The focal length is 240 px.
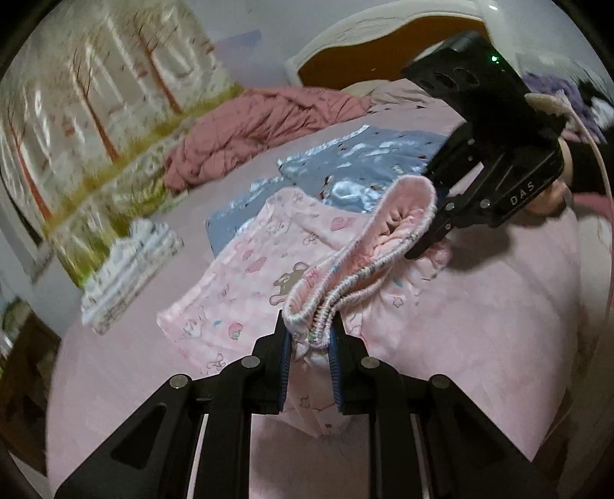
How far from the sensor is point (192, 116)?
1.03 metres

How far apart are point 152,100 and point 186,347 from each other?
1.24 meters

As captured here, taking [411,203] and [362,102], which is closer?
[411,203]

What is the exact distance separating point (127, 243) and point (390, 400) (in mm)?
609

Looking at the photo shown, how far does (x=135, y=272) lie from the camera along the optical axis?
0.43 meters

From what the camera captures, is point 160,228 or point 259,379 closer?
point 259,379

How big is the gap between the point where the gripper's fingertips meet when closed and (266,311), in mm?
93

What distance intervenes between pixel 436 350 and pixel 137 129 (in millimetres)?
1397

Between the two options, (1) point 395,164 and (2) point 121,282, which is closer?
(1) point 395,164

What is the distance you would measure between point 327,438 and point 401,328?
0.306 feet

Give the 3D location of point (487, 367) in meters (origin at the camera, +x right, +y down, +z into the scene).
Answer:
(0.117, 0.072, 0.106)

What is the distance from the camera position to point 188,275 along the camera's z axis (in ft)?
1.24

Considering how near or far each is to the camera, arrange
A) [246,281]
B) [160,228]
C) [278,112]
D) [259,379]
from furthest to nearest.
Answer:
[278,112] → [160,228] → [246,281] → [259,379]

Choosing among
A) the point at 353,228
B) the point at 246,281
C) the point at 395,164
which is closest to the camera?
the point at 353,228

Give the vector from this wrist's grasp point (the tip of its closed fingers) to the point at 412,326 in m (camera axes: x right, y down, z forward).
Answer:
(0.079, 0.017, 0.027)

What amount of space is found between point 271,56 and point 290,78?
232 millimetres

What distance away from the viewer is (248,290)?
252 mm

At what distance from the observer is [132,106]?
772mm

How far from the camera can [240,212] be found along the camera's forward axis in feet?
1.56

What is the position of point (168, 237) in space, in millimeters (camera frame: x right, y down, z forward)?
(-329, -44, 494)

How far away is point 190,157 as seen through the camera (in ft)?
2.80

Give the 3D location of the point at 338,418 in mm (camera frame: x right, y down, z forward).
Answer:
(20, 102, 122)

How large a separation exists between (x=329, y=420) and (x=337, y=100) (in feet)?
3.26

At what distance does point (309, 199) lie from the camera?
0.33 m

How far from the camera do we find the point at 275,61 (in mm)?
1221

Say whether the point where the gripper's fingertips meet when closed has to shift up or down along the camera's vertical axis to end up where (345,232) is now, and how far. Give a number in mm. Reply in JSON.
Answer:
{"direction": "up", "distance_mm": 59}

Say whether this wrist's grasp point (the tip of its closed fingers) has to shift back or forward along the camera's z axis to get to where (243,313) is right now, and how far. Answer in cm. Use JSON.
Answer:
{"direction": "forward", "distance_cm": 9.7}
